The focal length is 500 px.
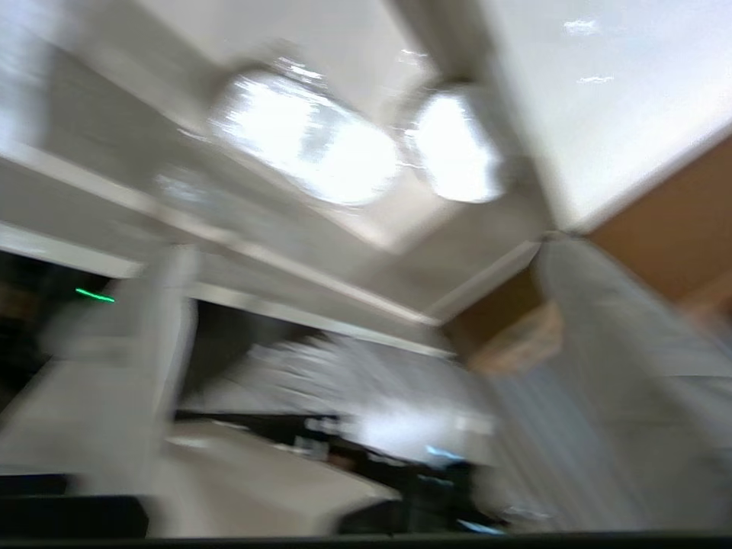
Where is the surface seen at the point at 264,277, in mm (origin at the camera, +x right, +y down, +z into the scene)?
(-98, 3, 472)

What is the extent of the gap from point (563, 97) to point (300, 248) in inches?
12.48

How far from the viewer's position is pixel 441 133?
67.6 cm

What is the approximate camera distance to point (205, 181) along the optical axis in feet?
1.549

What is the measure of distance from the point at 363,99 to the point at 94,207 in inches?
14.67

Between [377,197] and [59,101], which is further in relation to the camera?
[377,197]

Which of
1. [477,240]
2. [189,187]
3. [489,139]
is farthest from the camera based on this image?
[477,240]

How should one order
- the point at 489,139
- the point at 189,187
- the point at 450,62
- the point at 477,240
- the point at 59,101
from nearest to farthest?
the point at 59,101 < the point at 189,187 < the point at 450,62 < the point at 489,139 < the point at 477,240

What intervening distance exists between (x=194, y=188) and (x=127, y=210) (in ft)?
0.350

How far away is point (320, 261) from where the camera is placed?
24.70 inches

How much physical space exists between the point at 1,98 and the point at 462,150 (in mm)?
575

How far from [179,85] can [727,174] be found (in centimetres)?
62.4

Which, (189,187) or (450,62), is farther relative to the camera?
(450,62)

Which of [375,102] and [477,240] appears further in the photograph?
[477,240]

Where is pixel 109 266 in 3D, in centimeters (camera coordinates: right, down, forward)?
(-16.4, -0.5, 30.2)

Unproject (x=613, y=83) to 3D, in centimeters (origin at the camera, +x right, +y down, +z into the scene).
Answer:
(20.3, -15.8, 42.8)

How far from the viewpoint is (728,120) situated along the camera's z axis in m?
0.617

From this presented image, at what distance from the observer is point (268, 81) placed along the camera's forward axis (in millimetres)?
479

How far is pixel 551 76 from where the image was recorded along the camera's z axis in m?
0.381

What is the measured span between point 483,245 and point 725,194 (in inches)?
12.88

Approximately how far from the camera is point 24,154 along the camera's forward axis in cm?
28.0

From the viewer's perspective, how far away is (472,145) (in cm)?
72.2

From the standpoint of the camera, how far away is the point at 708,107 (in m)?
0.559
